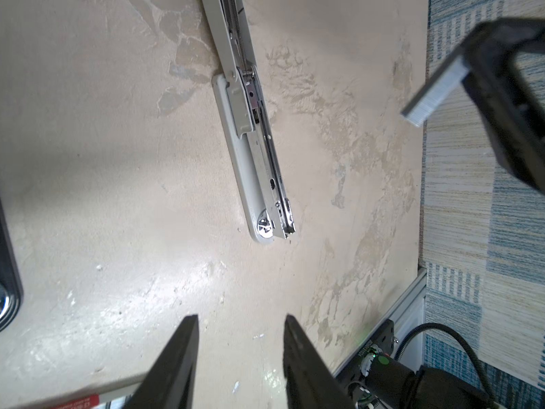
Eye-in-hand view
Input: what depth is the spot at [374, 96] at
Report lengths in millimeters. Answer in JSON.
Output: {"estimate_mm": 368}
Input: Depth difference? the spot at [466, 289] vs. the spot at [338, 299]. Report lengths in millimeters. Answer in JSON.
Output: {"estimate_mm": 235}
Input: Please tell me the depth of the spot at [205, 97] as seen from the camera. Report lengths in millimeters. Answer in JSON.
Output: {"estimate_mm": 179}
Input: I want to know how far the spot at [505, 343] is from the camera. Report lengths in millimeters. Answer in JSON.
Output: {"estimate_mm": 574}
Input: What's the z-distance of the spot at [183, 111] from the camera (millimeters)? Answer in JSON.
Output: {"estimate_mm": 167}
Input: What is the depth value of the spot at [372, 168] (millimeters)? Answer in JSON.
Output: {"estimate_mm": 389}
